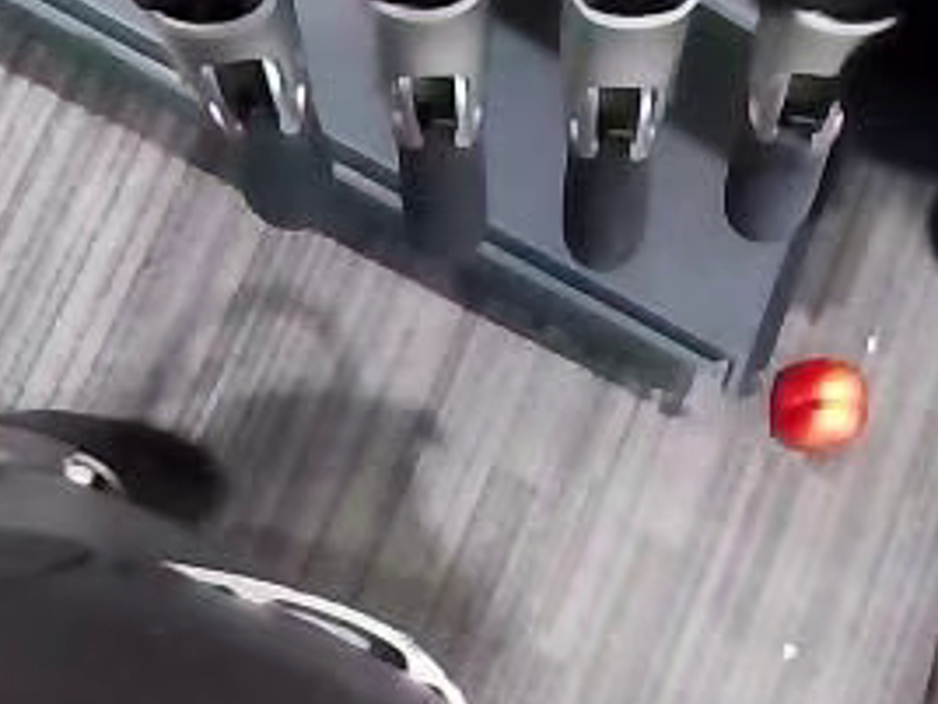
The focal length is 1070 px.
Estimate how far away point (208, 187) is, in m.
0.563
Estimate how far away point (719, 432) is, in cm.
68.1
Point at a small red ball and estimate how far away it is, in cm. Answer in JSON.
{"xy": [817, 394], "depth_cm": 65.1}
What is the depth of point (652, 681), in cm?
65.9
